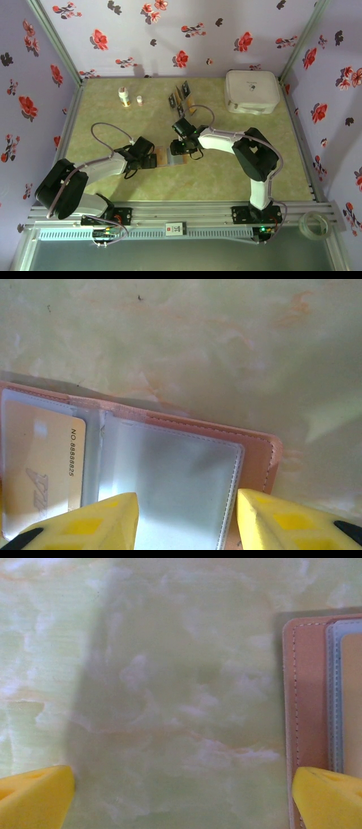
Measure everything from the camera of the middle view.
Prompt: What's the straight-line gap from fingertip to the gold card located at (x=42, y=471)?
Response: It measures 83 mm.

